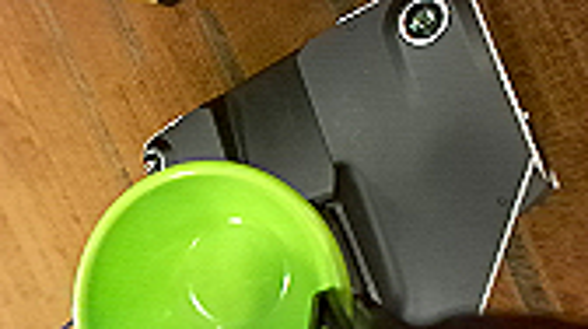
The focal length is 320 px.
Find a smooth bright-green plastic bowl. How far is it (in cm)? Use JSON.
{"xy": [204, 250], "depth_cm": 16.5}
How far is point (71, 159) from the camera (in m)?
1.276
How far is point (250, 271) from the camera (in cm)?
16.1
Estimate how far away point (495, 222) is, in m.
0.370
